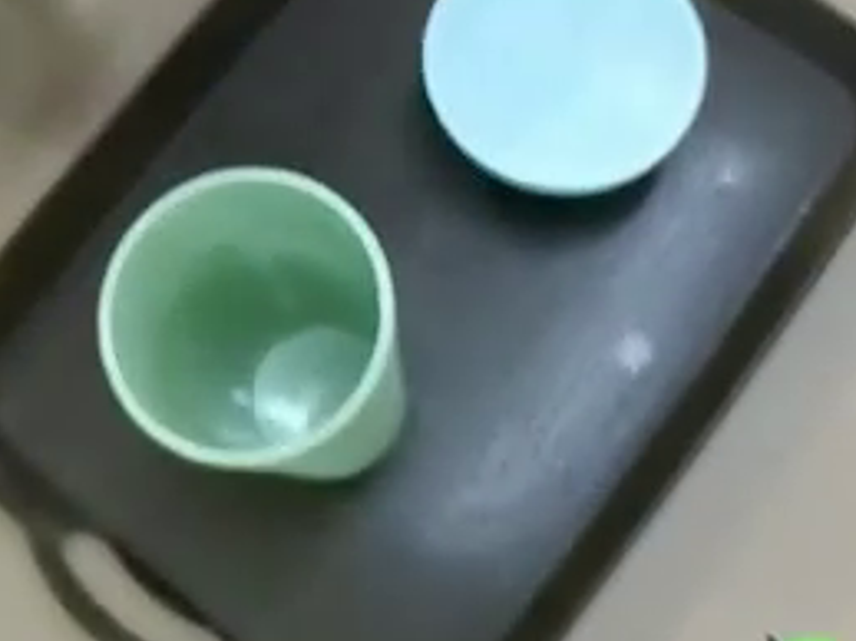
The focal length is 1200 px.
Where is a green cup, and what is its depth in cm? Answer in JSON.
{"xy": [246, 315], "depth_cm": 46.0}
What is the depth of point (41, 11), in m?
0.56
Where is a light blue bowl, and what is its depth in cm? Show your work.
Position in the image: (563, 61)
Endpoints: (424, 64), (705, 64)
Apparent span = 705 - 424 = 281 px
Physical span: about 11.3 cm
Distance from the camera = focal length * physical span / apparent span = 1200 * 11.3 / 281 = 48.3 cm
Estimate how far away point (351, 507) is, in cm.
48.7
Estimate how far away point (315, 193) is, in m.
0.37
